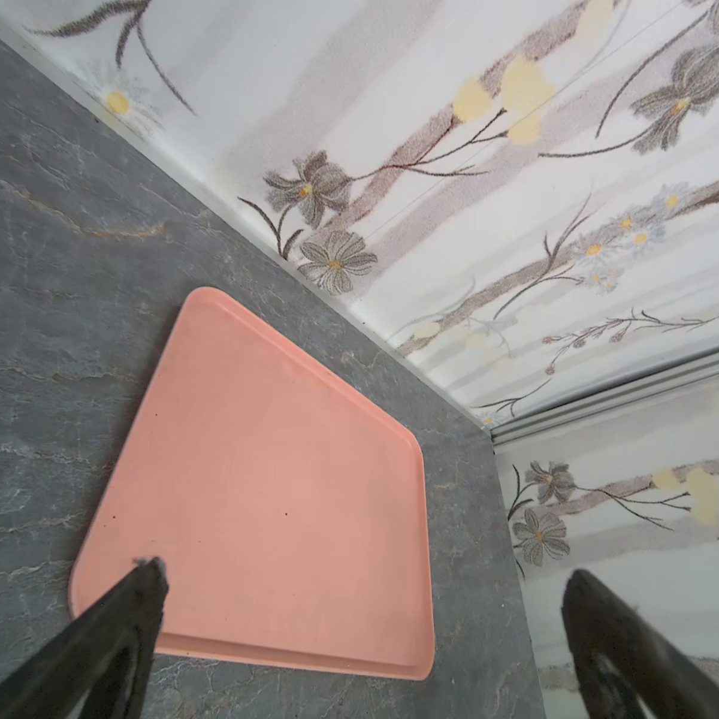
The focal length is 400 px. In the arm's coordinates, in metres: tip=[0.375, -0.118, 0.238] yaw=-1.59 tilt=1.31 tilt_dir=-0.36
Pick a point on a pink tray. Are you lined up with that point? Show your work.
Pink tray: pixel (267, 483)
Where the gripper would land if it went straight down: (10, 652)
Error right in the image ~ 0.140 m
Error up in the image ~ 0.124 m
Image right, in the arm's axes = (cos(yaw), sin(yaw)) = (cos(-1.59), sin(-1.59)) = (-0.019, -1.000)
Image up, in the arm's axes = (-sin(yaw), cos(yaw)) = (1.000, -0.019)
Move = error right * image right + error up * image up = 0.140 * (-0.019, -1.000) + 0.124 * (1.000, -0.019) = (0.121, -0.142) m
New position = tip + move = (0.375, -0.118) + (0.121, -0.142) = (0.496, -0.260) m
Distance to move = sqrt(0.121**2 + (-0.142)**2) = 0.187 m
Lined up (within 0.02 m)? 0.187 >= 0.02, so no
